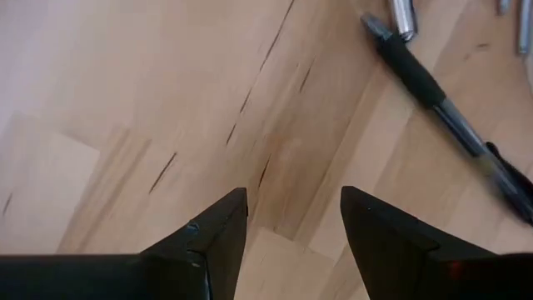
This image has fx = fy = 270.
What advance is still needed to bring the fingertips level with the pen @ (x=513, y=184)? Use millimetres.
I'd say 26 mm.
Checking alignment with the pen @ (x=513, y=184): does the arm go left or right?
Should be right.
